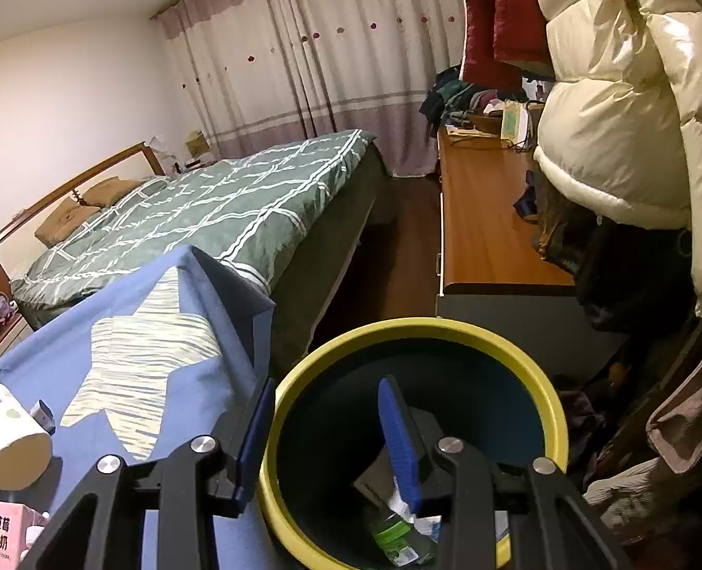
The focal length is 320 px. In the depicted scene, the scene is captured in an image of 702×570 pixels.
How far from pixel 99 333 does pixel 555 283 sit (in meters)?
0.682

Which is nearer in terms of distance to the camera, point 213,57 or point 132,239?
point 132,239

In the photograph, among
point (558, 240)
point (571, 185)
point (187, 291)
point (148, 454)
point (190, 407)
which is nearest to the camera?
point (148, 454)

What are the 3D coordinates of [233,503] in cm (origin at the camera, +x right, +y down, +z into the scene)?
(-2.6, 5.0, 5.7)

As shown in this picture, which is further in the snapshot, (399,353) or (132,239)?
(132,239)

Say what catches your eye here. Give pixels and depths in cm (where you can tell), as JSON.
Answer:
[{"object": "wooden desk", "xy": [485, 214], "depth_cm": 72.0}, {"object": "cream puffer jacket", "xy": [642, 95]}, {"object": "yellow-rimmed bin", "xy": [412, 329], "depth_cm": 29.3}, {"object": "paper cup", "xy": [11, 443]}, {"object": "green-labelled wrapper", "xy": [396, 535], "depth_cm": 25.8}]

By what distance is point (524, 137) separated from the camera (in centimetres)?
113.9

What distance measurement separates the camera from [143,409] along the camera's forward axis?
19.8 cm

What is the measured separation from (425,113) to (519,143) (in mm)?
947

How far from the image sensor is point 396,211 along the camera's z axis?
230.3cm

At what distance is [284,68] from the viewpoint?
2.395 m

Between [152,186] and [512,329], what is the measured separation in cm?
256.1

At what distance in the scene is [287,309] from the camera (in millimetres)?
881

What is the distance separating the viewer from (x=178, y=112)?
9.051 feet

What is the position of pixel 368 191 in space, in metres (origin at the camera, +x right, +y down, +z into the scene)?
(0.102, -0.506, 1.694)

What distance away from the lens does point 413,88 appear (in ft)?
7.507

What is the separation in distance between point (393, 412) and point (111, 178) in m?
2.938

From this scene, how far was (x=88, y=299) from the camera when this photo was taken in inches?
13.38
